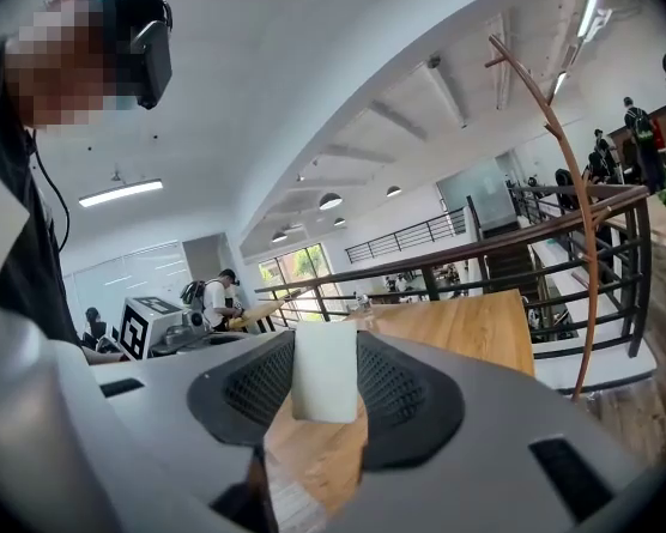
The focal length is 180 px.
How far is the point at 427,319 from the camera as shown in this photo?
2.708 ft

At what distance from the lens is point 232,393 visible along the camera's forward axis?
6.3 cm

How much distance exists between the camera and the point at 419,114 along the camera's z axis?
10.356 ft

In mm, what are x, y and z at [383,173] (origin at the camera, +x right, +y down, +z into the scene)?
(1676, -2990, 5269)

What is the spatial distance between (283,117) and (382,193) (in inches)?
192.53

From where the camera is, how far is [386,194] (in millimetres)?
5560

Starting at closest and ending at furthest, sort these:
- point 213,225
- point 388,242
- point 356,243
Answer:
1. point 213,225
2. point 388,242
3. point 356,243

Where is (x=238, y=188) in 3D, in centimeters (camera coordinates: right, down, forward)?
(-156.9, -127.2, 261.3)

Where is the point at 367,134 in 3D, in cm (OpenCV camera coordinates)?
(80.8, -297.9, 345.5)

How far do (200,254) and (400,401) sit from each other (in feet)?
12.22

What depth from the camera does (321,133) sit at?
113.7 cm

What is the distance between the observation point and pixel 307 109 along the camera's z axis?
112.2 centimetres

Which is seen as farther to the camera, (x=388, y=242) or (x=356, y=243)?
(x=356, y=243)

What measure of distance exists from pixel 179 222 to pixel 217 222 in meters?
0.69

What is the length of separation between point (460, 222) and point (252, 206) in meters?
5.34

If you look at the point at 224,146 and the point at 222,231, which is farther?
the point at 222,231

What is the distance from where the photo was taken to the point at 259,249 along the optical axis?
5247mm

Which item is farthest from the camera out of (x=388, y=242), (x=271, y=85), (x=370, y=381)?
(x=388, y=242)

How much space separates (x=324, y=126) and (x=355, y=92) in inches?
13.09

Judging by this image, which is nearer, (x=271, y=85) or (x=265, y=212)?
(x=271, y=85)

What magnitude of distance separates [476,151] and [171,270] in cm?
731.6

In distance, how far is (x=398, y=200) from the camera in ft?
18.02

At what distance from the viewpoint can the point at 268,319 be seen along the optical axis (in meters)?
2.57
